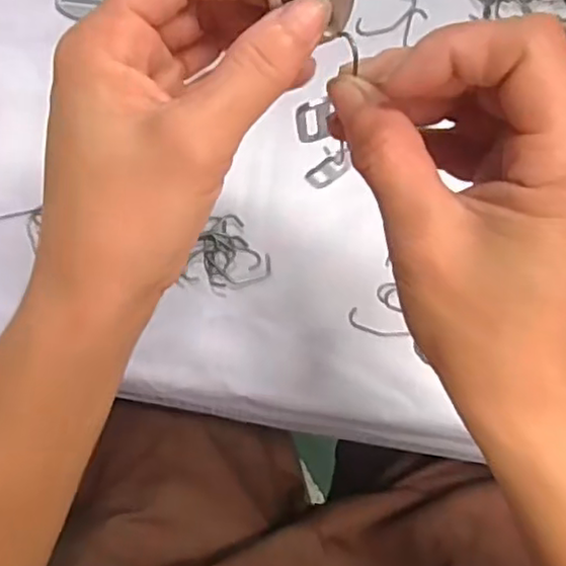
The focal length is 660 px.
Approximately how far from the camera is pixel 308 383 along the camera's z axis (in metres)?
0.377

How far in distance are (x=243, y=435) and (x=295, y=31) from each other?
0.348 m

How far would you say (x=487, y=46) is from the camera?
0.176 metres

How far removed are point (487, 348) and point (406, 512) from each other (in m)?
0.314

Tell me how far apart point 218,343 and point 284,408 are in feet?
0.169

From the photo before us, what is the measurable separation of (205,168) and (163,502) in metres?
0.303

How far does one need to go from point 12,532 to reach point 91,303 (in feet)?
0.336

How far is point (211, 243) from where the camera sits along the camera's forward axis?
1.240ft

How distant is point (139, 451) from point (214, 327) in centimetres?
12.8

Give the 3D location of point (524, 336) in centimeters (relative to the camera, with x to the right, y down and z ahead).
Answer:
(6.5, 1.4, 19.4)

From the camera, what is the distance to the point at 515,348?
19.6 centimetres

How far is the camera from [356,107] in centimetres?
20.5

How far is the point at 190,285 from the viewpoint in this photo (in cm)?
37.7

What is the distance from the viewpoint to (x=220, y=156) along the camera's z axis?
0.598 feet

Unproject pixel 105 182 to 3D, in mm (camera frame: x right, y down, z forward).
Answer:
(-50, -28, 178)

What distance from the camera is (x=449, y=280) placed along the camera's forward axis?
193 mm

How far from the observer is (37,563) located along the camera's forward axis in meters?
0.256

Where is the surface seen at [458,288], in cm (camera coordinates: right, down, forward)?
(4.8, 0.1, 19.3)
